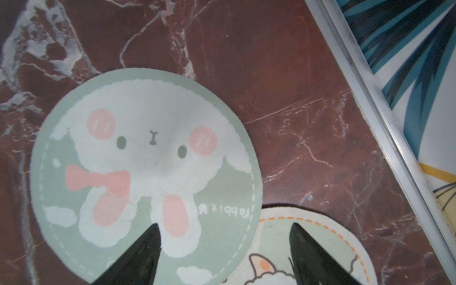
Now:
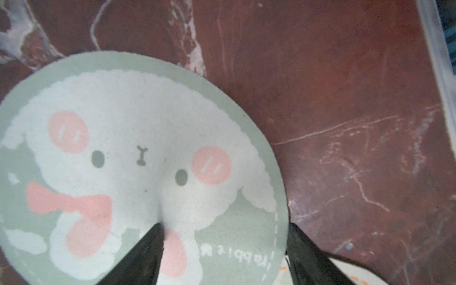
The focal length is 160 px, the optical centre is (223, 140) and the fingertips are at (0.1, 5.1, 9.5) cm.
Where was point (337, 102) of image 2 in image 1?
[283, 92]
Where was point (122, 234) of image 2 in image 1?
[137, 202]
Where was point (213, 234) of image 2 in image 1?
[207, 195]
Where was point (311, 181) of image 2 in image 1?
[274, 148]
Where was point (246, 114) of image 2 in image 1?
[224, 103]
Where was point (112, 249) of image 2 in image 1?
[130, 216]
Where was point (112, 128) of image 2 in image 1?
[132, 119]
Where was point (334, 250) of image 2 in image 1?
[299, 202]
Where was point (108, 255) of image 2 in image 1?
[126, 222]
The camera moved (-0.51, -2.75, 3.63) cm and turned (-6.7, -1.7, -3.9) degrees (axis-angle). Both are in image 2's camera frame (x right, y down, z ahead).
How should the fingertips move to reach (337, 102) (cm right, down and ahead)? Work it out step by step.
In image 1: (283, 92)
Lens distortion: small
Without the rotation = (283, 92) rotated by (6.7, 1.7, 3.9) degrees = (295, 75)
Parallax in x = 295 − 337 = -42 px
Pixels from centre = 295 − 223 = 72 px
Depth = (focal length × move right − pixels from centre × move ahead) ÷ parallax = (160 × (-0.51) − 72 × 3.63) ÷ (-42) = (-81.6 − 261.36) ÷ (-42) = -342.96 ÷ (-42) = 8.2 cm
Right of the camera = (x − centre x) × depth ÷ focal length = (337 − 223) × 8.2 ÷ 160 = 5.8 cm
Down from the camera = (y − centre y) × depth ÷ focal length = (102 − 140) × 8.2 ÷ 160 = -1.9 cm
Offset = (right, down, depth) − fingertips = (5.8, -1.9, 8.2) − (0.1, 5.1, 9.5) = (5.7, -7.0, -1.3) cm
Between the fingers? no
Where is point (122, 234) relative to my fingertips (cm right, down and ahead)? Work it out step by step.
In image 1: (137, 202)
Lens distortion: small
Without the rotation = (137, 202) rotated by (6.7, 1.7, 3.9) degrees = (143, 175)
Parallax in y = 175 − 234 = -59 px
Pixels from centre = 175 − 140 = 35 px
Depth = (focal length × move down − pixels from centre × move ahead) ÷ parallax = (160 × (-2.75) − 35 × 3.63) ÷ (-59) = (-440 − 127.05) ÷ (-59) = -567.05 ÷ (-59) = 9.6 cm
Right of the camera ≈ -6.1 cm
Down from the camera ≈ 5.3 cm
Offset = (right, down, depth) − fingertips = (-6.1, 5.3, 9.6) − (0.1, 5.1, 9.5) = (-6.2, 0.2, 0.1) cm
Between the fingers? no
